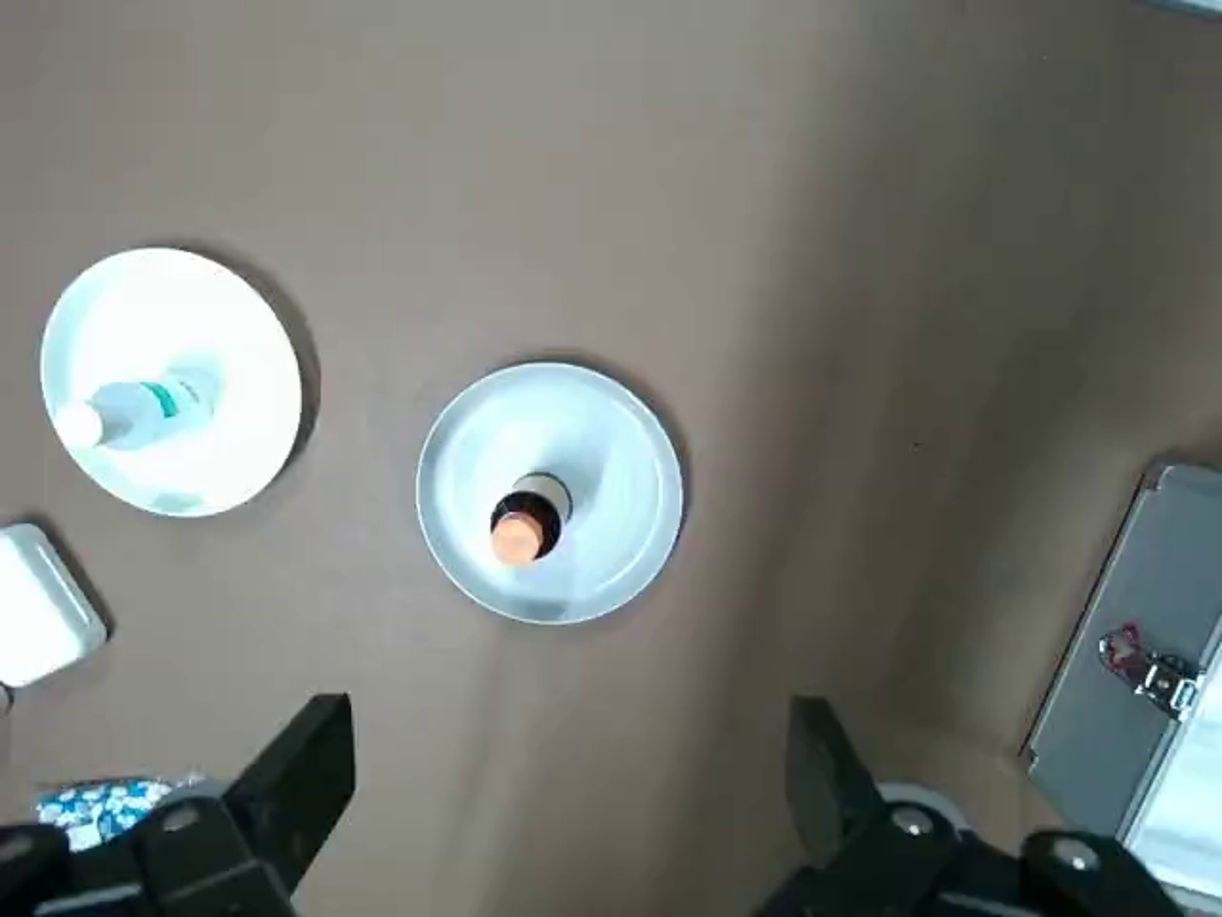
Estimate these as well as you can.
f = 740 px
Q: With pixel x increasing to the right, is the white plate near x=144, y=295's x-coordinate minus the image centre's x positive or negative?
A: negative
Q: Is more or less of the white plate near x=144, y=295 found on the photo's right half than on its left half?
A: less
